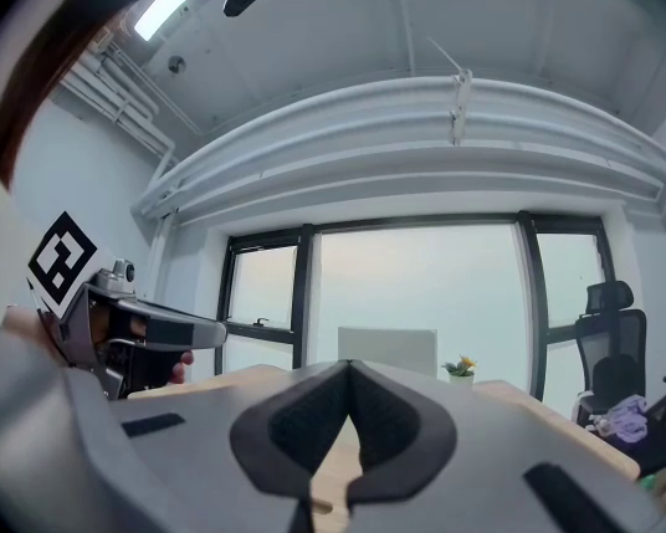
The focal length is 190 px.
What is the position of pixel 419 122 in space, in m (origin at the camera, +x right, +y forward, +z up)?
(0.430, 0.768, 0.750)

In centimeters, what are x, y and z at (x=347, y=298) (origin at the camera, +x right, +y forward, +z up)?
(10.5, 138.4, -24.2)

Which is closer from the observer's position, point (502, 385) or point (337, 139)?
point (502, 385)

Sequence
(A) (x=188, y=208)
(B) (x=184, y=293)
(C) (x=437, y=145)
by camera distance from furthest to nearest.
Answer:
1. (A) (x=188, y=208)
2. (B) (x=184, y=293)
3. (C) (x=437, y=145)

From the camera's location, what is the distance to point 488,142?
2.530 feet

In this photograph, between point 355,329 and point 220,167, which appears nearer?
point 355,329

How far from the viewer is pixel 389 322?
123.7 centimetres

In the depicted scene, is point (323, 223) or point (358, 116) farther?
point (323, 223)

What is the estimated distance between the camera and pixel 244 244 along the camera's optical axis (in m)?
1.817

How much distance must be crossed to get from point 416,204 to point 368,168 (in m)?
0.414

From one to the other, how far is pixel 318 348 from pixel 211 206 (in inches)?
68.34

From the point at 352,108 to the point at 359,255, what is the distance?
3.185 feet

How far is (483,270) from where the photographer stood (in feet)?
3.546

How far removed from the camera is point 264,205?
4.761ft

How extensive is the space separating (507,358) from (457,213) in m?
1.095

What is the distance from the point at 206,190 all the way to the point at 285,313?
1.221 metres

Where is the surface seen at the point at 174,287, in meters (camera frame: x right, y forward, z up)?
(-1.683, 1.687, -0.217)

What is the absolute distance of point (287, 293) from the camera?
5.106 feet

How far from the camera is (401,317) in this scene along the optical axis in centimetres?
121.4

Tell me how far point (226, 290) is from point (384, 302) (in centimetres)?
150.4

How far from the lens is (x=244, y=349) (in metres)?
1.564

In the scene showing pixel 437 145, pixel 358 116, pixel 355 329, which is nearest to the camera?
pixel 355 329

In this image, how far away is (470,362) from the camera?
590mm
